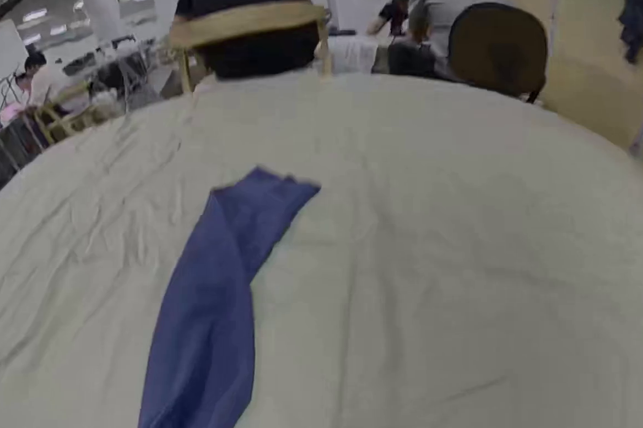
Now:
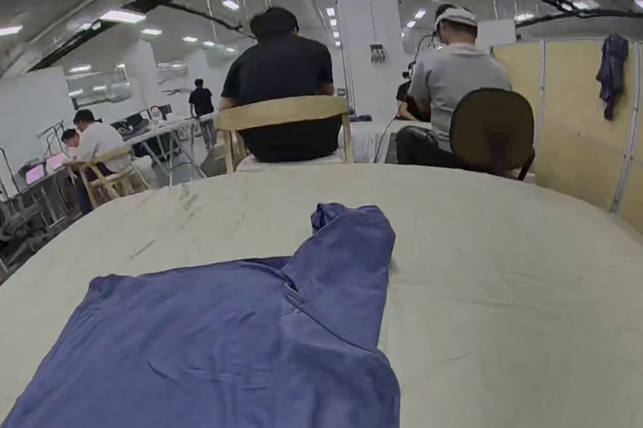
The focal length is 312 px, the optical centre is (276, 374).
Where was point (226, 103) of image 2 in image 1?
[178, 20]
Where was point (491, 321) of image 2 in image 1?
[532, 316]
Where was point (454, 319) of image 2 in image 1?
[478, 313]
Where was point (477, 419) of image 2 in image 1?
out of view
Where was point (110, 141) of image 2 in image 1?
[62, 81]
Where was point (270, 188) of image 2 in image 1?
[221, 107]
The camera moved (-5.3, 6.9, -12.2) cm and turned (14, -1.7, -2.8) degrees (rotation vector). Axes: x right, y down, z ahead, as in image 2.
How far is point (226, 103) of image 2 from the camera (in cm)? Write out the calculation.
Same point in image 1: (178, 20)
Lens distortion: too large to triangulate
Depth ≈ 90.3 cm
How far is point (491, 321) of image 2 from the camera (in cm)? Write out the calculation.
Same point in image 1: (532, 316)
Lens distortion: too large to triangulate
Depth ≈ 28.8 cm
